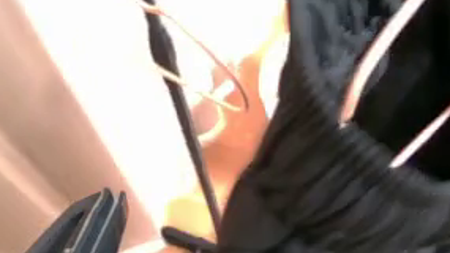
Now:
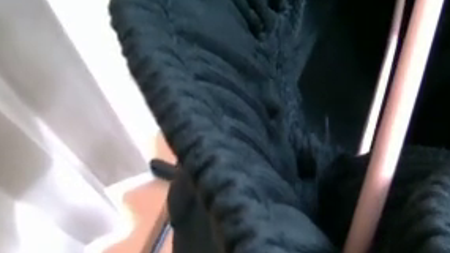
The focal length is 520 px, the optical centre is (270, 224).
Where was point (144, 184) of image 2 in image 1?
[155, 251]
